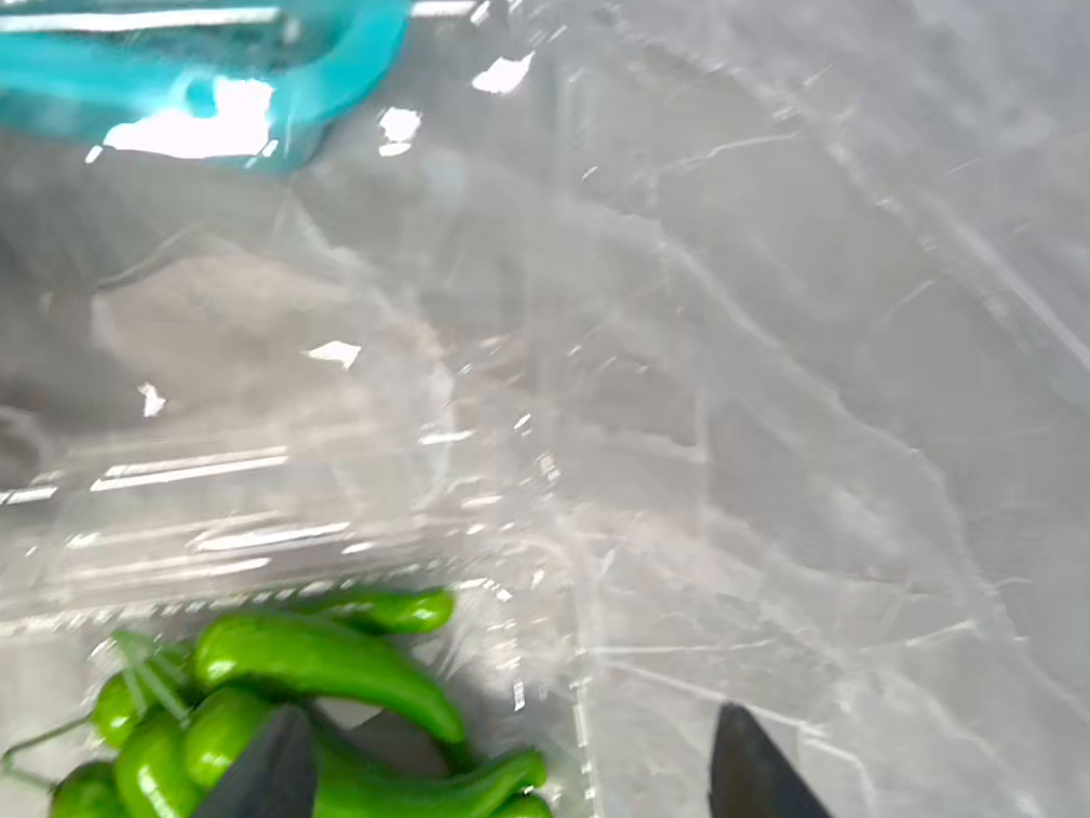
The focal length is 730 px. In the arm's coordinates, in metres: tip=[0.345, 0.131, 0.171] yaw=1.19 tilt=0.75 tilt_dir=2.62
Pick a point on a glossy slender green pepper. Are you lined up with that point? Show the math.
Glossy slender green pepper: at (296, 656)
Where the gripper would land if lowered vertically: (453, 629)
Error right in the image ~ -0.046 m
Error up in the image ~ -0.003 m
Image right, in the arm's axes = (cos(yaw), sin(yaw)) = (cos(1.19), sin(1.19)) = (0.372, 0.928)
Image up, in the arm's axes = (-sin(yaw), cos(yaw)) = (-0.928, 0.372)
Move = error right * image right + error up * image up = -0.046 * (0.372, 0.928) + (-0.003) * (-0.928, 0.372) = (-0.014, -0.044) m
New position = tip + move = (0.345, 0.131) + (-0.014, -0.044) = (0.331, 0.087) m
Length of the move = sqrt((-0.014)**2 + (-0.044)**2) = 0.046 m
Lined up (within 0.02 m)? 0.046 >= 0.02, so no
